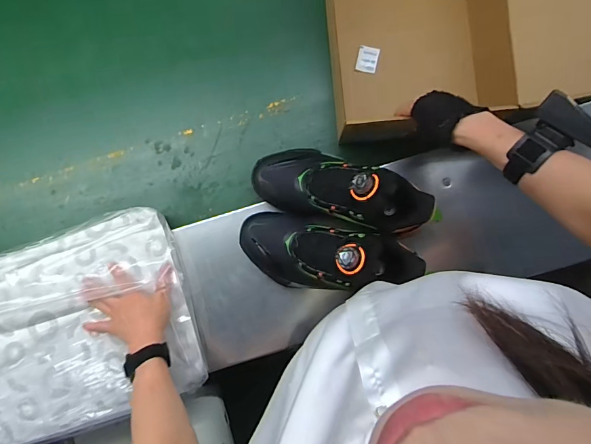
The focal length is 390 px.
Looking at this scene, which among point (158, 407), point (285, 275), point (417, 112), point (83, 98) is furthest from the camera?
point (83, 98)

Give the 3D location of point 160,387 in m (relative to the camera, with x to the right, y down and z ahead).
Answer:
(-0.166, 0.203, 0.482)

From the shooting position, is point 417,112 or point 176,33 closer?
point 417,112

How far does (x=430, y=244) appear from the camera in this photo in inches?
34.00

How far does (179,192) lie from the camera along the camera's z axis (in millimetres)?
679

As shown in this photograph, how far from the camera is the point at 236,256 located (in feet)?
2.072

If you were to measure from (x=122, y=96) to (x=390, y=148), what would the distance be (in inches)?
19.16

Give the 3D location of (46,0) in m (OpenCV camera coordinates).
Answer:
(-0.467, -0.415, 0.734)

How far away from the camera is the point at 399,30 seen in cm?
75.6

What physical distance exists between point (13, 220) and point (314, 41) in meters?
0.613

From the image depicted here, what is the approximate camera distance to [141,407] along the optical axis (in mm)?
464

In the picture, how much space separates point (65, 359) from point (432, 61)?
0.814 m

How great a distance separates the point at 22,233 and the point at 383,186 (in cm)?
61.0

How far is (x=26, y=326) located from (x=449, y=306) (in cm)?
64.5

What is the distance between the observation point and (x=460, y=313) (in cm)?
27.5

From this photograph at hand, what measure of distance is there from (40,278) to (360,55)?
648 millimetres

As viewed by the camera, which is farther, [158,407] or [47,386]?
[47,386]

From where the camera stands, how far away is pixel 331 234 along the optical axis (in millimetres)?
546

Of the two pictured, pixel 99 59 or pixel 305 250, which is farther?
pixel 99 59

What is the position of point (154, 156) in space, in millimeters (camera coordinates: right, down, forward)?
(-247, -114, 684)

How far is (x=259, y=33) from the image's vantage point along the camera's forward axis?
71.9 centimetres

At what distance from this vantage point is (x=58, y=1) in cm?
73.5

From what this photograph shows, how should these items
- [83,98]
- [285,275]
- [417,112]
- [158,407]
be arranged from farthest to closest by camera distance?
1. [83,98]
2. [285,275]
3. [417,112]
4. [158,407]
